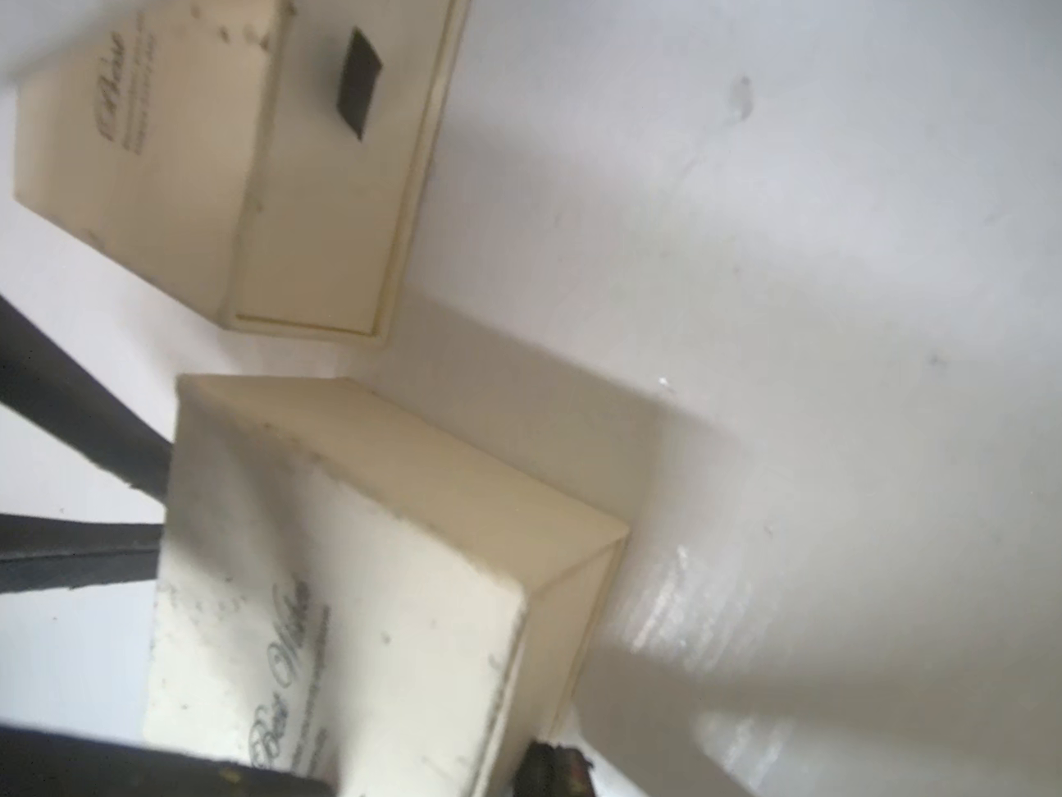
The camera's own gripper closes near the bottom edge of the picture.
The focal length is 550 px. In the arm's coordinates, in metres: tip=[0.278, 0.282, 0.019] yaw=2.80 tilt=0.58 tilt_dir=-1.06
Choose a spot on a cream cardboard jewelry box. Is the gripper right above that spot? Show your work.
Cream cardboard jewelry box: at (195, 158)
Going straight down, the gripper lands at: (537, 795)
Offset right in the picture ≈ -0.056 m
Offset up in the picture ≈ 0.100 m
Picture right, in the arm's axes = (cos(yaw), sin(yaw)) = (cos(2.80), sin(2.80)) = (-0.942, 0.335)
Picture up, in the arm's axes = (-sin(yaw), cos(yaw)) = (-0.335, -0.942)
Move = offset right * picture right + offset up * picture up = -0.056 * (-0.942, 0.335) + 0.100 * (-0.335, -0.942) = (0.019, -0.113) m
New position = tip + move = (0.278, 0.282) + (0.019, -0.113) = (0.297, 0.169) m
Distance to move = sqrt(0.019^2 + (-0.113)^2) = 0.115 m
Lined up (within 0.02 m)? 0.115 >= 0.02, so no
